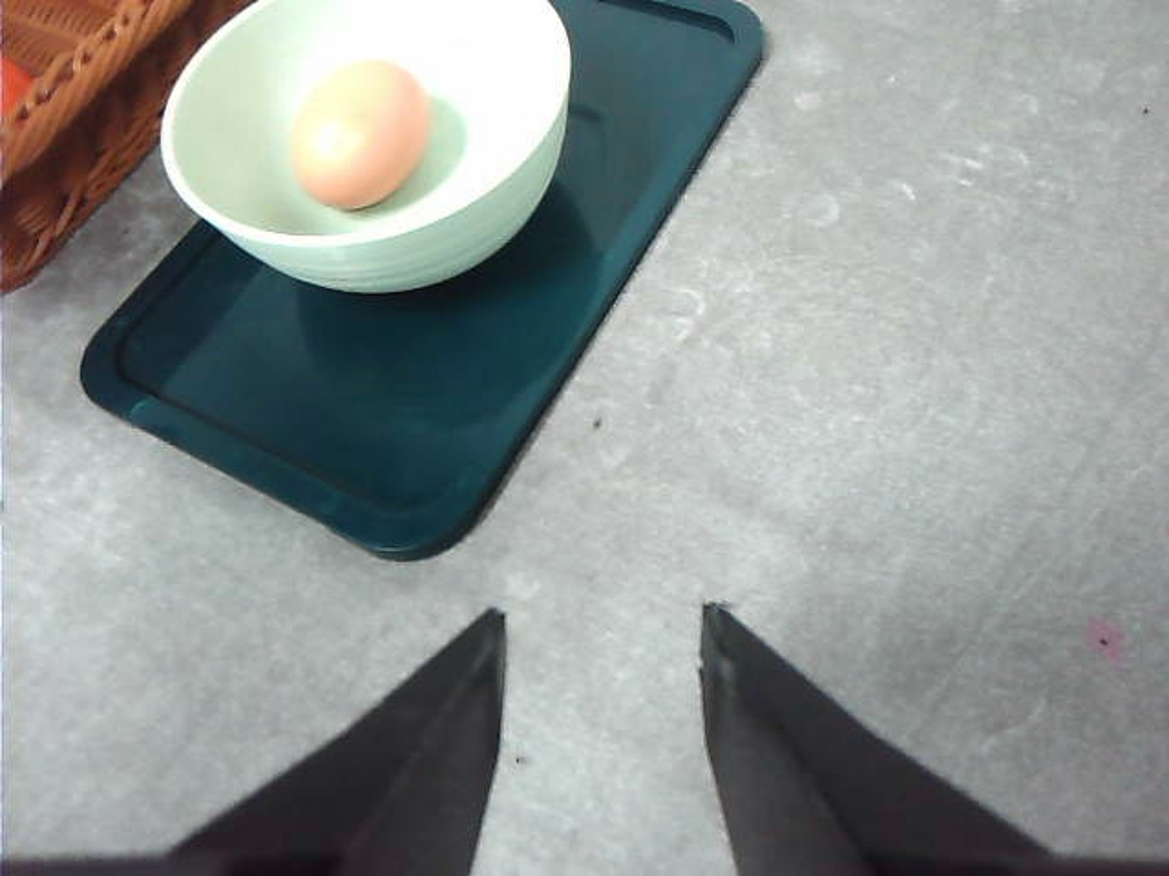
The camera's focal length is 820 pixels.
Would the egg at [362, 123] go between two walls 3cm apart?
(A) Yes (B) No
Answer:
B
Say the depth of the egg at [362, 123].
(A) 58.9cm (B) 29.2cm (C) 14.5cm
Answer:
B
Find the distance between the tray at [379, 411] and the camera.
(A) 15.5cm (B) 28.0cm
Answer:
B
